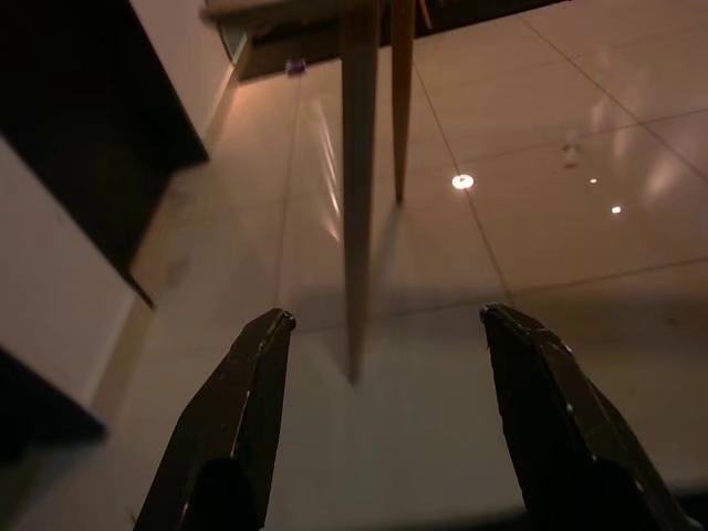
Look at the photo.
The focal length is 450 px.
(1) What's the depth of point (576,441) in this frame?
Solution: 6.8 centimeters.
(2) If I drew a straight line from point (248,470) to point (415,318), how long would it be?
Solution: 90.5 centimeters.
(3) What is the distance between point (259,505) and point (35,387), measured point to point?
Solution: 94.4 centimeters.
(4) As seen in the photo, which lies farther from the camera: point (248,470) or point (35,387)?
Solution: Point (35,387).
